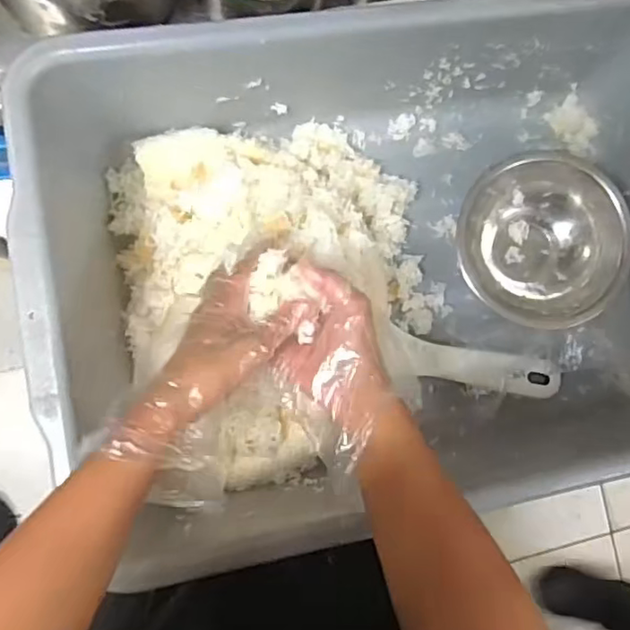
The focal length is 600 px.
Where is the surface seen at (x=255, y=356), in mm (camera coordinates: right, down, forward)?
(-40, 28, 420)

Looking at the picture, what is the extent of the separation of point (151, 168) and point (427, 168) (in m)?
0.290

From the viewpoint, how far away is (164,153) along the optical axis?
58.4 cm

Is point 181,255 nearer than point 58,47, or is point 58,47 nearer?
point 58,47

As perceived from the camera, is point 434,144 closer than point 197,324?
No

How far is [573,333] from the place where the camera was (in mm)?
582

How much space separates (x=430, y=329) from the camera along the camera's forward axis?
63.4 cm

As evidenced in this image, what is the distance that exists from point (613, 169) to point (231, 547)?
1.804 ft

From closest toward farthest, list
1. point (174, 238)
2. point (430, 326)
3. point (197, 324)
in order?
point (197, 324)
point (174, 238)
point (430, 326)

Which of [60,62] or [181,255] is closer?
[60,62]

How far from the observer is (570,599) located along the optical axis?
1193 mm

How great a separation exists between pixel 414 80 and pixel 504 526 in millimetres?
1118

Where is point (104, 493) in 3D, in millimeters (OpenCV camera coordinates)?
(-119, 102, 359)

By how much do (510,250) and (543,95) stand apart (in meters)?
0.183

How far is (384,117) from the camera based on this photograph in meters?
0.645

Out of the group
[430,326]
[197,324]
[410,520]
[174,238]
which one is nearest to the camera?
[410,520]

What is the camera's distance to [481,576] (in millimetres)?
352

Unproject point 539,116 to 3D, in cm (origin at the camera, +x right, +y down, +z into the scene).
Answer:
(25.8, -22.9, 66.3)

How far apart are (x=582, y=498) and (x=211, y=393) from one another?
118.5cm

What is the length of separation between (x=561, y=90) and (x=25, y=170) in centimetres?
54.5

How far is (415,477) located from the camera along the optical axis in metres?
0.390

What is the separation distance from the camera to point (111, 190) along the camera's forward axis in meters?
0.615

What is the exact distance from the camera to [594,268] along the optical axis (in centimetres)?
58.3
